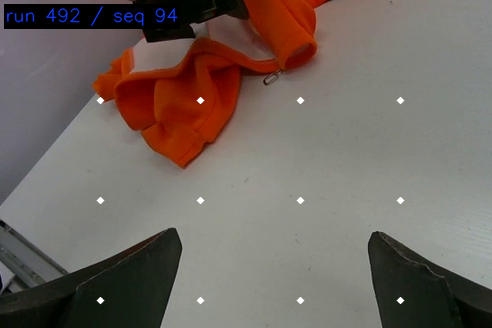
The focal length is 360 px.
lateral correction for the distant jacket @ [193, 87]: left
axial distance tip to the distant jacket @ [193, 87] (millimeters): 333
